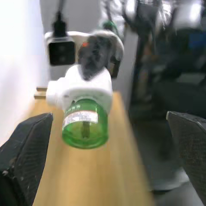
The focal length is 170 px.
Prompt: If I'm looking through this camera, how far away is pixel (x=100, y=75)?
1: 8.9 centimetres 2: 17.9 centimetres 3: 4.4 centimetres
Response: 2

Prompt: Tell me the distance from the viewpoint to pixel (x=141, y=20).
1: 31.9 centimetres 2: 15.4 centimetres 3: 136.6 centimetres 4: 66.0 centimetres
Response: 1

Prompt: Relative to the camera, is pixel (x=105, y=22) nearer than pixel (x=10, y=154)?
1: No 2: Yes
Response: 1

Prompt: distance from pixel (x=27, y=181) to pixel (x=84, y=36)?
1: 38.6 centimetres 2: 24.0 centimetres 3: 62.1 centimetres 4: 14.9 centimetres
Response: 2

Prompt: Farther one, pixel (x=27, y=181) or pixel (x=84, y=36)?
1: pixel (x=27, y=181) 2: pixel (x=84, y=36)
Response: 2

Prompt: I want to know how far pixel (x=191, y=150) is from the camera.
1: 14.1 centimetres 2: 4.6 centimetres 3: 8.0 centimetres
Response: 3

